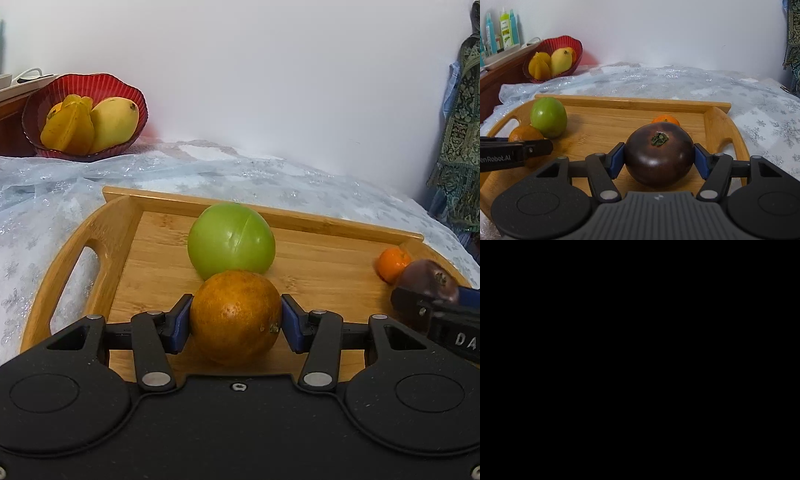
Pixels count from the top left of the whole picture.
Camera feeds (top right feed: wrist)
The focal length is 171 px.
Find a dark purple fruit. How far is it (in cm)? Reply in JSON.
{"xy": [659, 155], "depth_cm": 12.0}
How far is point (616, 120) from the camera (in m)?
0.255
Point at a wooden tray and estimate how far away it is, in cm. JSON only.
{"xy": [625, 101], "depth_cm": 27.4}
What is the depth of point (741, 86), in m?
0.389
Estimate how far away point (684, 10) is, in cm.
48.6
